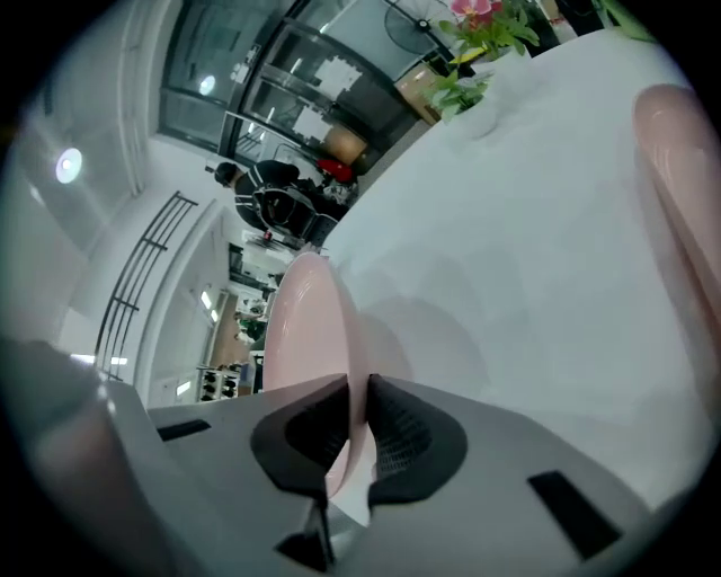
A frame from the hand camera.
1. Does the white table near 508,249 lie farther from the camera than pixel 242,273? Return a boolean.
false
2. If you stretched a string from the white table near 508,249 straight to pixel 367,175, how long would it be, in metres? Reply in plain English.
It's about 3.72 metres.
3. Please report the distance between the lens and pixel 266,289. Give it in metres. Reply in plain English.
Its depth is about 6.53 metres.
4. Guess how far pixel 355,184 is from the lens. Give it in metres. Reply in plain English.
I'd estimate 3.27 metres.
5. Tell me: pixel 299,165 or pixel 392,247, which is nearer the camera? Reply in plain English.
Pixel 392,247, it seems.
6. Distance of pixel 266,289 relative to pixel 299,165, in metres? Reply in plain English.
I get 5.32 metres.
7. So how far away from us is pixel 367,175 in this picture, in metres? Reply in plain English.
I'd say 3.04 metres.
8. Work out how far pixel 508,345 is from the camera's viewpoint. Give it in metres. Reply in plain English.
It's roughly 0.13 metres from the lens.
